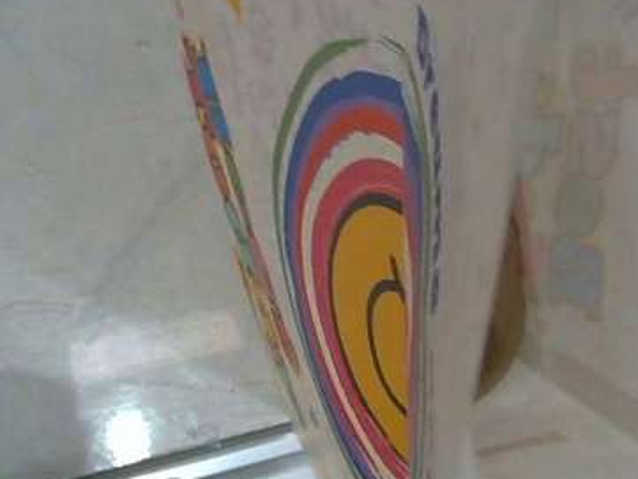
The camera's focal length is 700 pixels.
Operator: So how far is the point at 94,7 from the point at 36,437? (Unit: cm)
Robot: About 17.8 centimeters, straight-line.
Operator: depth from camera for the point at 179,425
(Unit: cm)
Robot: 31.1 centimeters.
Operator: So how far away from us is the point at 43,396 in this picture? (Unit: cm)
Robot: Close to 29.1 centimeters.
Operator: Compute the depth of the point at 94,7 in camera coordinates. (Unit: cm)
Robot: It's about 26.7 centimeters away.
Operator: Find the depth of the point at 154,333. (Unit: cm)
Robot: I'd say 29.9 centimeters.
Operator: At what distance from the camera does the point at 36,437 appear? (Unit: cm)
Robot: Estimated at 29.4 centimeters.
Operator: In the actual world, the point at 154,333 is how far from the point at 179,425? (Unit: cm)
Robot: Roughly 4.6 centimeters.
